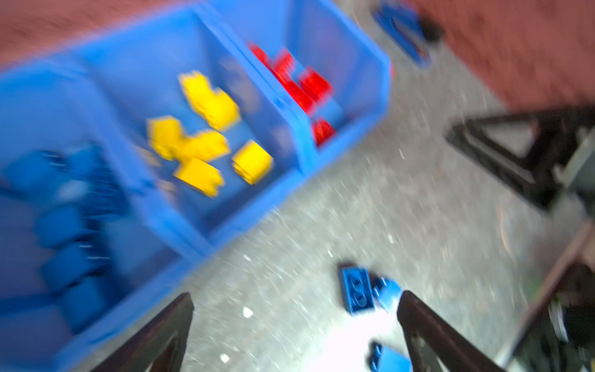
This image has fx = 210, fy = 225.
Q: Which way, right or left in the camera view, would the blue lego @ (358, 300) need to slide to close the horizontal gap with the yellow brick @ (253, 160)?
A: Left
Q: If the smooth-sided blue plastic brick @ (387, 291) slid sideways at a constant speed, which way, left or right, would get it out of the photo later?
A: Left
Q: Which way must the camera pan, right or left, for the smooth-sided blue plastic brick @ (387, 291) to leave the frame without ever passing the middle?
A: Left
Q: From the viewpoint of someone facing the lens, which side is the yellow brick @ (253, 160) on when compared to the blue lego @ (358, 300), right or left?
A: Right
